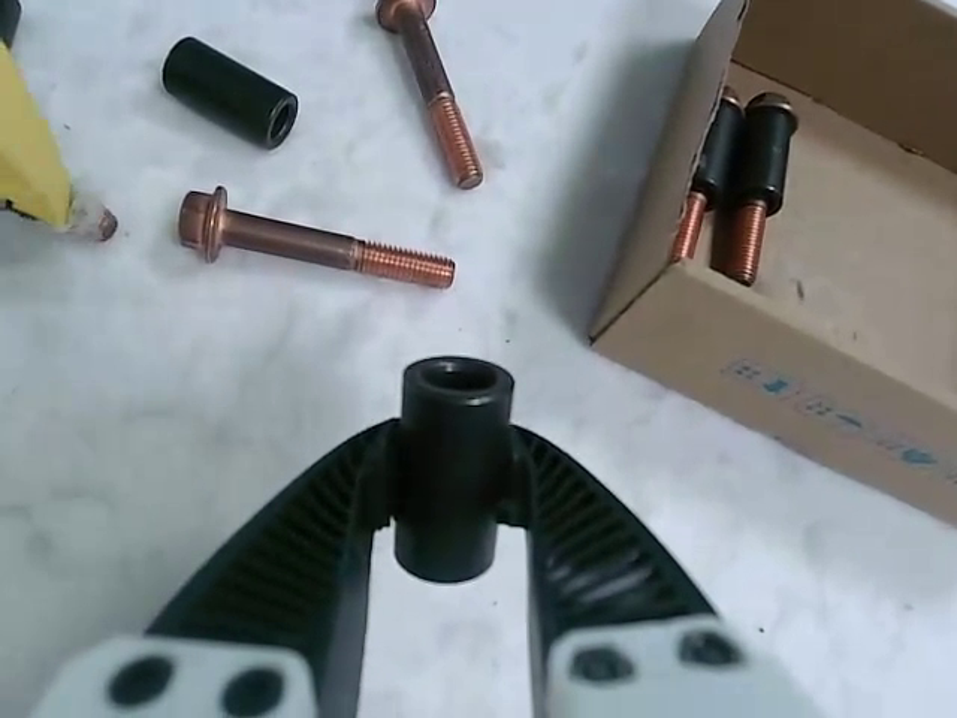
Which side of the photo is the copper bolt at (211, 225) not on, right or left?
Right
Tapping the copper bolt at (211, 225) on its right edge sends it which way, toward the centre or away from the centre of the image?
Away from the centre
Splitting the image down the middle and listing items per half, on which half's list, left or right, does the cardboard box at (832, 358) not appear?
Left
